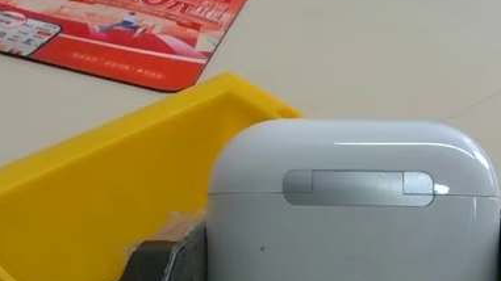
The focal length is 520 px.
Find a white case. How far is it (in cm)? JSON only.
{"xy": [351, 248], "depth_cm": 8.8}
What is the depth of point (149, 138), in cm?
18.8
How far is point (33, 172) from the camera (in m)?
0.161
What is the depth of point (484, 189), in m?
0.090
